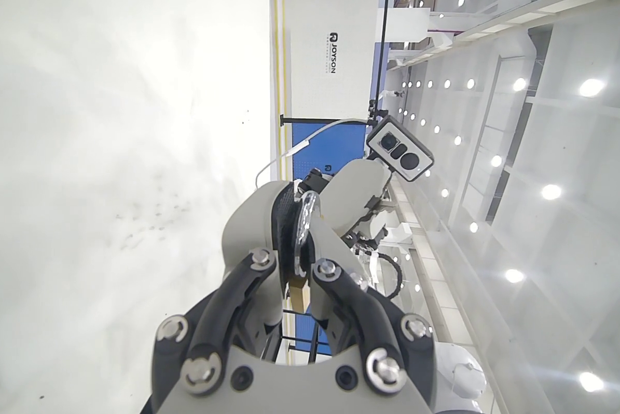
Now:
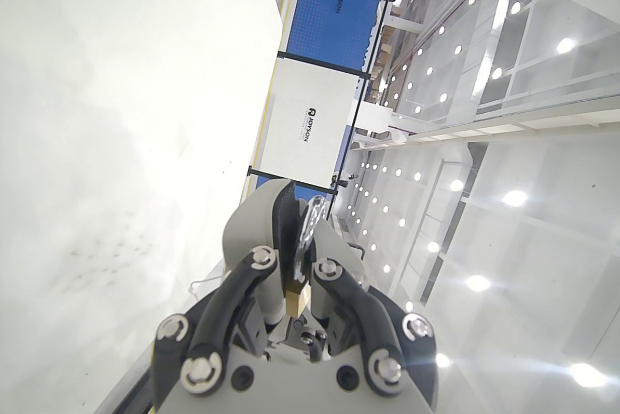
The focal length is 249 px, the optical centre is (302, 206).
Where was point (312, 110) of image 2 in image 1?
[333, 35]
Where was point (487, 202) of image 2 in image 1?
[558, 98]
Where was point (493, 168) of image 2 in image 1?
[561, 54]
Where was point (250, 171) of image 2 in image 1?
[283, 120]
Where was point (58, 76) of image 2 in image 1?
[42, 61]
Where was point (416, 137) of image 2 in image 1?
[464, 36]
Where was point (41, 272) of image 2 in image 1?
[94, 237]
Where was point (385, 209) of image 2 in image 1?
[436, 129]
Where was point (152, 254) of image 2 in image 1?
[192, 210]
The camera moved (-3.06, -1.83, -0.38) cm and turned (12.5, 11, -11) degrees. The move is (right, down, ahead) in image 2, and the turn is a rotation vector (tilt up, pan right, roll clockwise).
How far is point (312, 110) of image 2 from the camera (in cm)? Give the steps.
Same point in image 1: (333, 35)
Lens distortion: small
With the camera's turn undone = (333, 35) rotated by (-12.5, -11, 11) degrees = (308, 111)
Shift in x = 308 - 312 = -4 px, too small to triangulate
Depth by eye: about 276.8 cm
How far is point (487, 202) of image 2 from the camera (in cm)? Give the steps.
Same point in image 1: (558, 98)
Lens distortion: too large to triangulate
Depth by eye: about 658.6 cm
